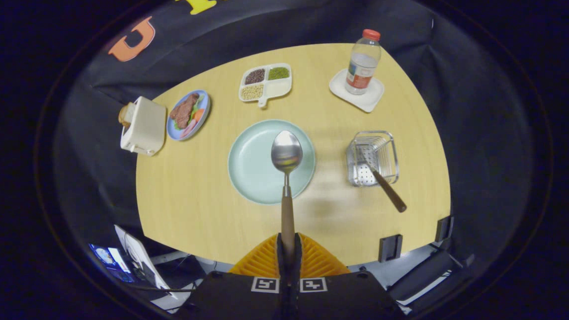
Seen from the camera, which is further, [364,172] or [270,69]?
[270,69]

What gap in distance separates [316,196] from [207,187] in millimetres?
287

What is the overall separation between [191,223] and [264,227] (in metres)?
0.24

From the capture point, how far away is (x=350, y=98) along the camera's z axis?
1.173ft

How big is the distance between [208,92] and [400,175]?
0.65 m

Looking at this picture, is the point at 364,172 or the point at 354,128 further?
the point at 354,128

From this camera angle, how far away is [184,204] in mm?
406

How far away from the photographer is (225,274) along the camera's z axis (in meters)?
0.06

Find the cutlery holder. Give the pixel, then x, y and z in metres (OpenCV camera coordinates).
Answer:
(373, 158), at (0.195, -0.006, 0.314)

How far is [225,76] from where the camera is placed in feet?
1.59

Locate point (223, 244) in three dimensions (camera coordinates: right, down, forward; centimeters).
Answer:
(-17.0, 25.7, 35.1)

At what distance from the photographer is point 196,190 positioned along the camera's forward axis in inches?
15.93

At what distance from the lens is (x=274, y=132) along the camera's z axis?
0.38 metres

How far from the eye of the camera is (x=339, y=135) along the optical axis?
13.65 inches

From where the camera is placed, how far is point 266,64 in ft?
1.50

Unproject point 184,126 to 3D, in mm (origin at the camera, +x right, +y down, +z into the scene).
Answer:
(-323, -123, 429)

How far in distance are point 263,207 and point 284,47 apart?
0.71m

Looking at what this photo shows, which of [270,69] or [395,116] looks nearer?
[395,116]

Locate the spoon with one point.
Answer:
(286, 154)
